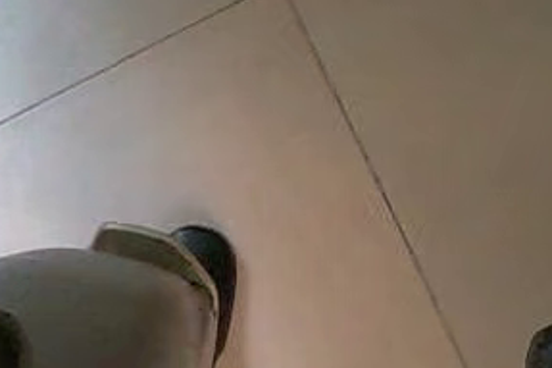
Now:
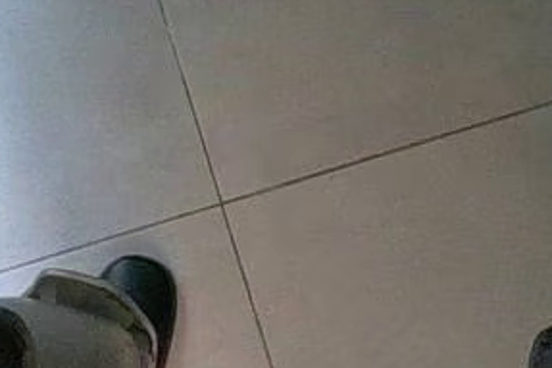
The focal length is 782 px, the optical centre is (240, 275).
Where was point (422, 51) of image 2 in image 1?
out of view
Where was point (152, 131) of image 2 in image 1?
out of view
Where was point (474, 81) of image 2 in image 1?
out of view
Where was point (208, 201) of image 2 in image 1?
out of view
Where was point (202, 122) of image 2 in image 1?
out of view
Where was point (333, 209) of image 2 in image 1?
out of view
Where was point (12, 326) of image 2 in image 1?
on the gripper
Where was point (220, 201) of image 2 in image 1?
out of view
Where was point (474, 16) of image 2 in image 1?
out of view
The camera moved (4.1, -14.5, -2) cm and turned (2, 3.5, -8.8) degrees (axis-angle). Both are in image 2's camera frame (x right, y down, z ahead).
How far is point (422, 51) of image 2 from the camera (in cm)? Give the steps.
Same point in image 1: out of view, so can't triangulate
Depth ≈ 62.4 cm
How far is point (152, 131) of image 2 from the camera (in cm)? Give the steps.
Same point in image 1: out of view, so can't triangulate
Depth ≈ 62.6 cm
